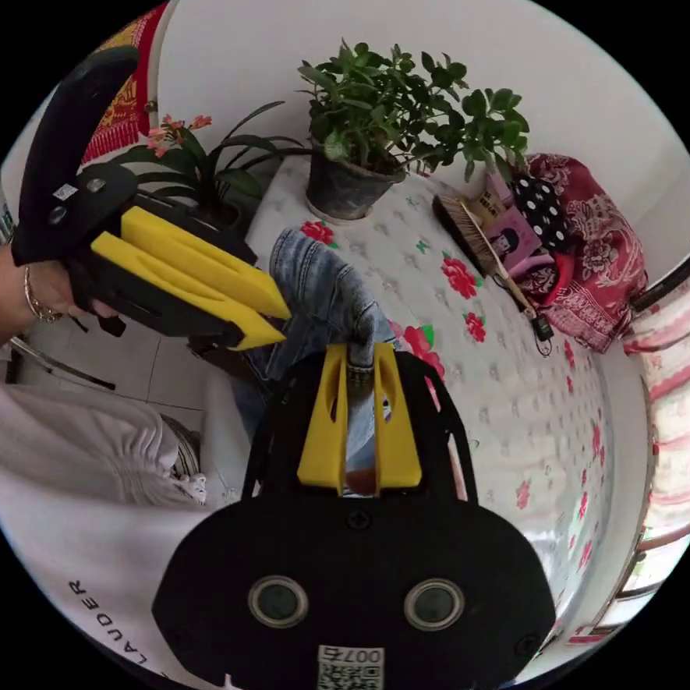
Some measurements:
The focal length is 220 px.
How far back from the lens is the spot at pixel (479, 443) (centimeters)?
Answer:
61.2 cm
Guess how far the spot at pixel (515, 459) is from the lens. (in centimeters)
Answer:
63.8 cm
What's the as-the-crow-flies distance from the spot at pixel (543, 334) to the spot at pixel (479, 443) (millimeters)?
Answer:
856 mm
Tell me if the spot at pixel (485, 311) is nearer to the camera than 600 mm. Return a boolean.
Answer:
false
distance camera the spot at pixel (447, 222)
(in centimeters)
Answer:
95.8 cm
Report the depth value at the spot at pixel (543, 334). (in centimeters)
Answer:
95.1 cm
